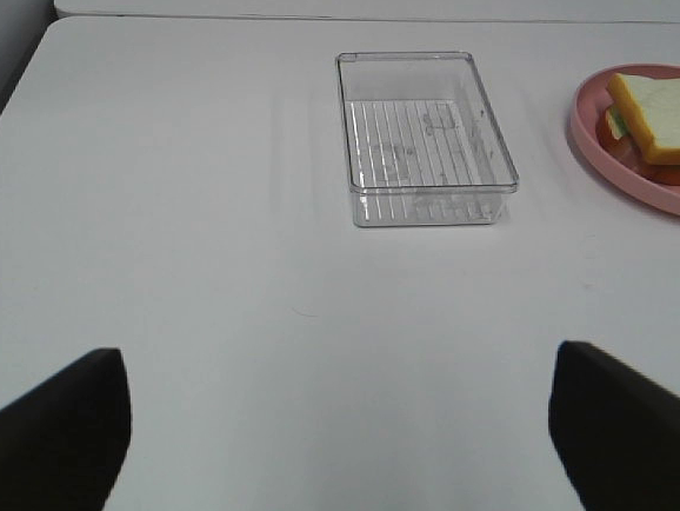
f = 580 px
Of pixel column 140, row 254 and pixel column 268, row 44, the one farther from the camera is pixel column 268, row 44.
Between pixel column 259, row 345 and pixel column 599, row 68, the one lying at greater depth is pixel column 599, row 68.
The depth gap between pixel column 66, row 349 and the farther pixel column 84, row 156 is 122 mm.
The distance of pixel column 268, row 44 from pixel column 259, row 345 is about 387 mm.
